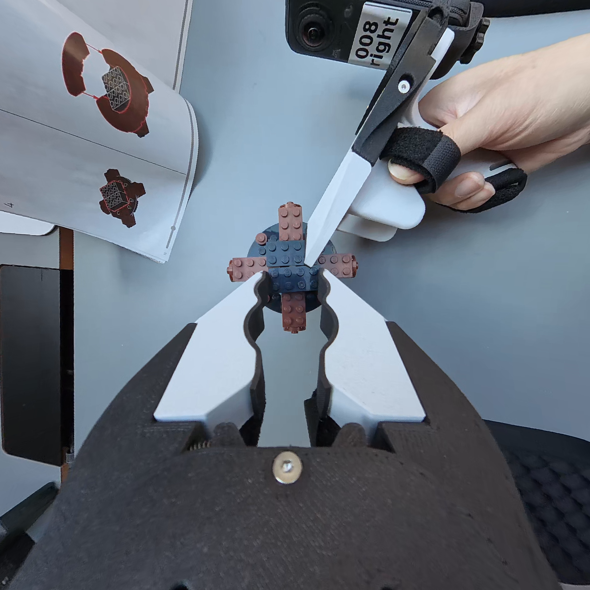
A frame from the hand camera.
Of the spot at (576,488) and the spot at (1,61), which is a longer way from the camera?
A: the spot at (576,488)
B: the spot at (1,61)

A

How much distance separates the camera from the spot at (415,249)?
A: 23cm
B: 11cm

A

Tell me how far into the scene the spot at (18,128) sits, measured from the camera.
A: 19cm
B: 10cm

A

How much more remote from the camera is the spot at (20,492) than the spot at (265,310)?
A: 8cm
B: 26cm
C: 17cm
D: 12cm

A

